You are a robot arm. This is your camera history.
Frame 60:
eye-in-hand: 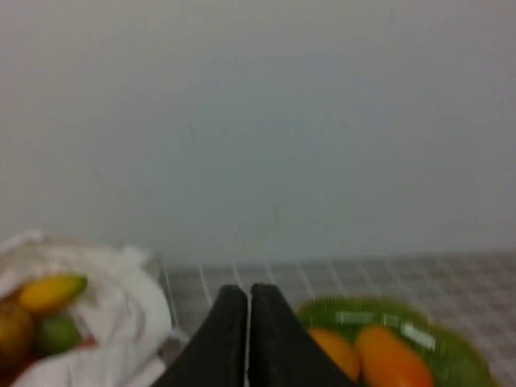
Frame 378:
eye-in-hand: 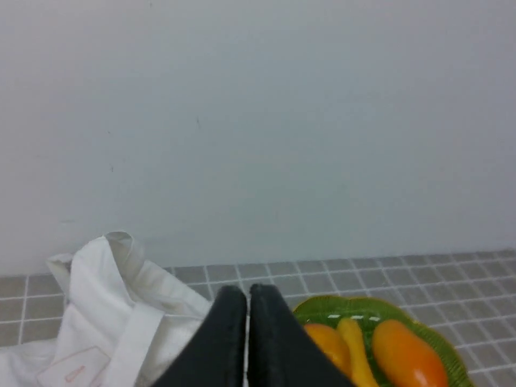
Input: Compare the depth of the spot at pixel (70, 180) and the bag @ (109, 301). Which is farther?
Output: The spot at pixel (70, 180).
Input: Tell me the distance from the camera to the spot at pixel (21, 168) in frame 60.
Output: Roughly 51.2 cm.
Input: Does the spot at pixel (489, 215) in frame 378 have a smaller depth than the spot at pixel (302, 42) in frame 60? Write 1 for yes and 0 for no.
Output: 0
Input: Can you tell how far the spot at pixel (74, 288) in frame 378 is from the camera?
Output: Roughly 41.5 cm.
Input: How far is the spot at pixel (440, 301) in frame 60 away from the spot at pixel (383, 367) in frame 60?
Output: Roughly 24.0 cm.
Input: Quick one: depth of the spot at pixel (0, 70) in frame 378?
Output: Roughly 48.3 cm.
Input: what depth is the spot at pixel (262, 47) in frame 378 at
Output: Roughly 54.3 cm.
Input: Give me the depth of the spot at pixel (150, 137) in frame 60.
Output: Roughly 53.1 cm.
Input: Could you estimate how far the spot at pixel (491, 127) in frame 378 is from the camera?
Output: Roughly 70.7 cm.
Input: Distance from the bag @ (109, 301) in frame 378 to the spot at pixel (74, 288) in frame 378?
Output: Roughly 3.8 cm.
